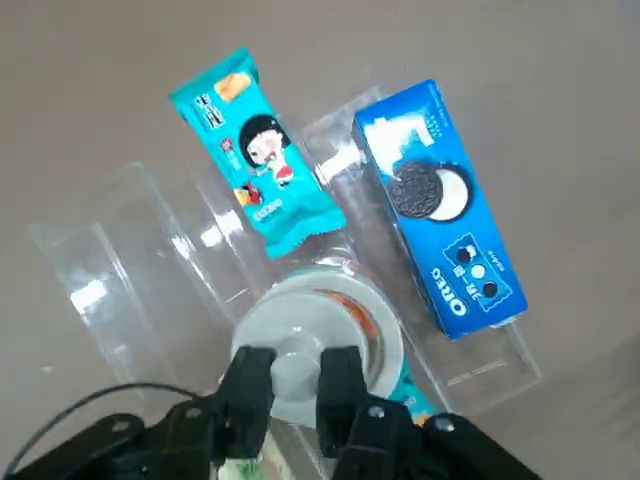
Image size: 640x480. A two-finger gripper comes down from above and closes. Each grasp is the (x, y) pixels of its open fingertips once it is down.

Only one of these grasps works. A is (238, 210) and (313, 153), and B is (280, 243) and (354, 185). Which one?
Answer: A

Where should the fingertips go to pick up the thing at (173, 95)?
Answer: [[222, 190], [309, 136]]

